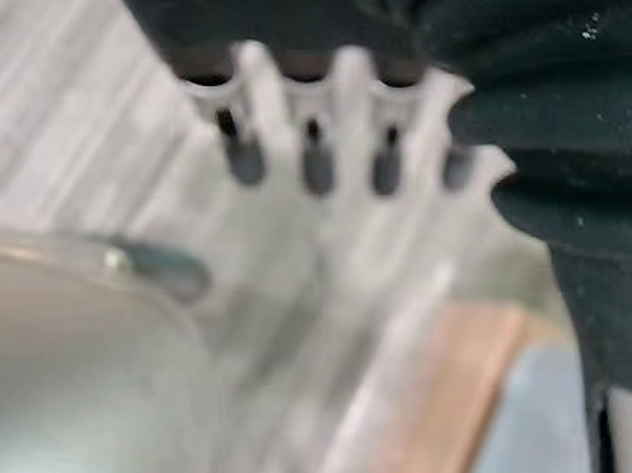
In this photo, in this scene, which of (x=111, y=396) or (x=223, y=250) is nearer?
(x=111, y=396)

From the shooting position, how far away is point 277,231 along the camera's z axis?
1.924ft

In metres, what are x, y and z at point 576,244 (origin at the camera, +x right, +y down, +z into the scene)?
(0.042, 0.001, 0.073)

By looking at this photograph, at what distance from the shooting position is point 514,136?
73 millimetres

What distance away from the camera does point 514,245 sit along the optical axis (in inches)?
26.23

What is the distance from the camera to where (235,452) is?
548mm

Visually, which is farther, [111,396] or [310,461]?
[310,461]

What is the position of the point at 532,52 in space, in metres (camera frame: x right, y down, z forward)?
(0.031, -0.026, 0.066)

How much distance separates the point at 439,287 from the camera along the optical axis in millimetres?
632

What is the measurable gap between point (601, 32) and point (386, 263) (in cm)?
56.6

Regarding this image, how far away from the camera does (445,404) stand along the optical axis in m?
0.495

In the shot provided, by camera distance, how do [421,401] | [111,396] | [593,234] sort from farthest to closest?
[421,401], [111,396], [593,234]

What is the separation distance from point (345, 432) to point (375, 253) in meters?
0.242

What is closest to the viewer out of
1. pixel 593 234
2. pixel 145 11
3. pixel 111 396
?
pixel 593 234

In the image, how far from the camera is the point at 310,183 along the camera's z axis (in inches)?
7.84

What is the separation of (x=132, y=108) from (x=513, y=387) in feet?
1.711

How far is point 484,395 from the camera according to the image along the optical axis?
0.448 meters

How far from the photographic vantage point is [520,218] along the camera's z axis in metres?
0.084

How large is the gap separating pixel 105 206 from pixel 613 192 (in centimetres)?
55.7

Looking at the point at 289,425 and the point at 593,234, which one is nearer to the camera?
the point at 593,234

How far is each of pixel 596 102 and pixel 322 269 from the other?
0.541 m

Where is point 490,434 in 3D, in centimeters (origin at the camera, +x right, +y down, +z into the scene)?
(17.2, 19.5, 42.9)

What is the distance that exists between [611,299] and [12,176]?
598mm
